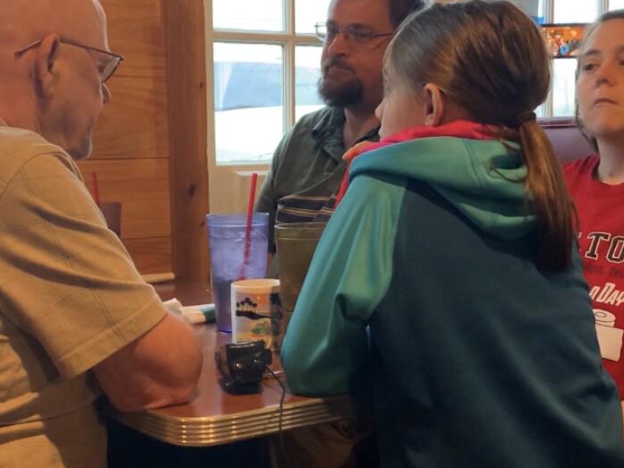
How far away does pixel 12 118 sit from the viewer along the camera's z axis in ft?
3.51

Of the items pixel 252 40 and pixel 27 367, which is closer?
pixel 27 367

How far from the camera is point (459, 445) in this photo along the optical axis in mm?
944

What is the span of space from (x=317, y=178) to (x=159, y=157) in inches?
24.4

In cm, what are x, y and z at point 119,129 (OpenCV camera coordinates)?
(-56, -30, 234)

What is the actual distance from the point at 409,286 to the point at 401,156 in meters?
0.16

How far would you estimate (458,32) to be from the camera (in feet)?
3.44

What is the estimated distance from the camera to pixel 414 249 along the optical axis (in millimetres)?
950

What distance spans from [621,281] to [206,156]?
1397mm

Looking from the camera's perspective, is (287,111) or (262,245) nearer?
(262,245)

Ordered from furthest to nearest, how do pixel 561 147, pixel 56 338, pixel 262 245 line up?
pixel 561 147 → pixel 262 245 → pixel 56 338

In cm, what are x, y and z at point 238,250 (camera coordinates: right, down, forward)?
(-12, 3, 128)

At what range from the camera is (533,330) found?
0.98 m

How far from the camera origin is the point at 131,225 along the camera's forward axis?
2383 mm

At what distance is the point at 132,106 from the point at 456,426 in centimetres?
168

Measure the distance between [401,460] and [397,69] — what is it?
0.51 m

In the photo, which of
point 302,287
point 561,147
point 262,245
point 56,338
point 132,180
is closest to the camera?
point 56,338

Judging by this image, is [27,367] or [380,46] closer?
[27,367]

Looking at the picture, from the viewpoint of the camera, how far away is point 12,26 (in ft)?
3.45

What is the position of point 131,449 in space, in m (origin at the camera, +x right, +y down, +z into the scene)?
(-0.31, 0.37, 1.39)

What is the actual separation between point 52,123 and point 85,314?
346 millimetres

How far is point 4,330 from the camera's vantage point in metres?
0.91

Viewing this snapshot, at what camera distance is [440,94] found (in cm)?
106
